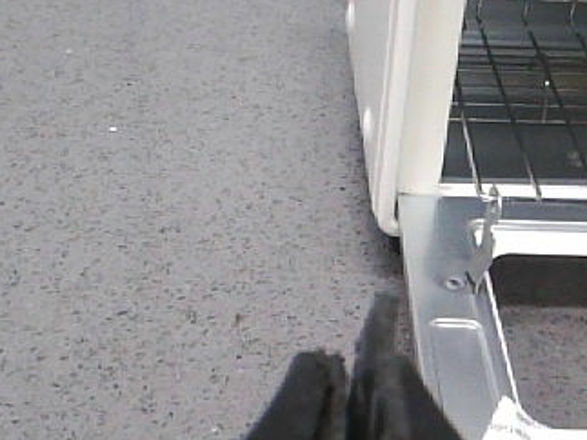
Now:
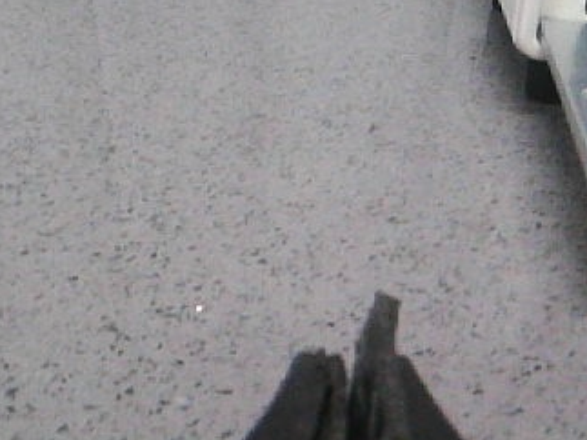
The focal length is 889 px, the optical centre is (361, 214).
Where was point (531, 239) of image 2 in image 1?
out of view
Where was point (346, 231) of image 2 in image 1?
out of view
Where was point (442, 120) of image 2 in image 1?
[307, 297]
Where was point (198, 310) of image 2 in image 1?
out of view
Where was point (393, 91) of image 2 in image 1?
[260, 254]
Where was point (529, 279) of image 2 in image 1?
out of view
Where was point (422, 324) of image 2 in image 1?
out of view
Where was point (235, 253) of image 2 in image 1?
out of view
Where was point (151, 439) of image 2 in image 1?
out of view
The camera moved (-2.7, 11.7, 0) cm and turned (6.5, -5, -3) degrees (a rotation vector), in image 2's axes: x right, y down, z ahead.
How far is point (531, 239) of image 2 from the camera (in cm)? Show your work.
Same point in image 1: out of view, so can't triangulate
Depth ≈ 29.1 cm
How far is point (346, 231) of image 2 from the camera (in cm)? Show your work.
Same point in image 1: out of view, so can't triangulate
Depth ≈ 28.8 cm
